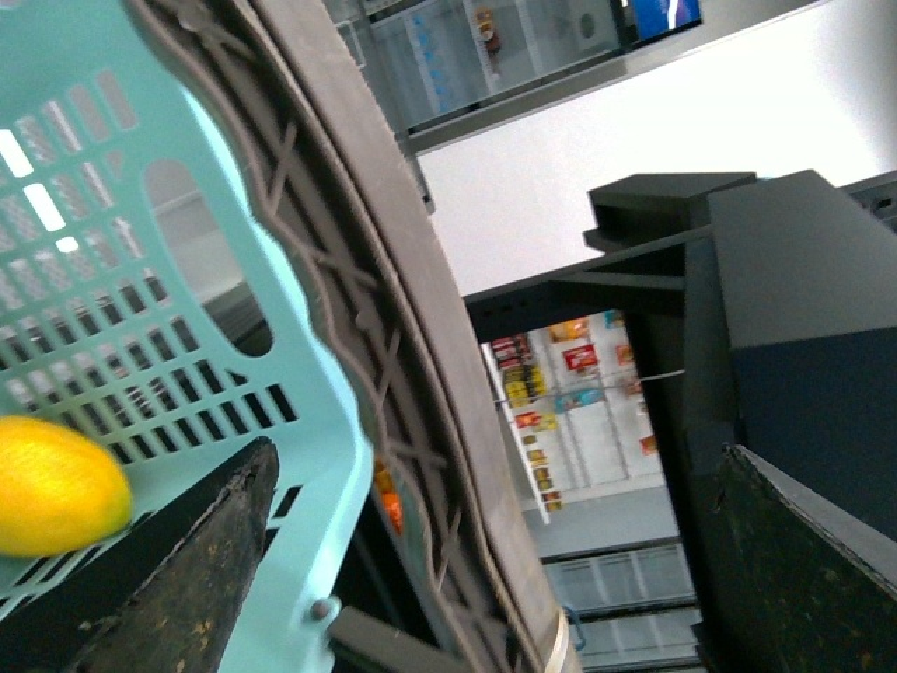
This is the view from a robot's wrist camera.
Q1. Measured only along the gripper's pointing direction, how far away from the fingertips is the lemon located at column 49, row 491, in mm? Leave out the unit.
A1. 115

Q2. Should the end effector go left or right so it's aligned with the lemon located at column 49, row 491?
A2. left

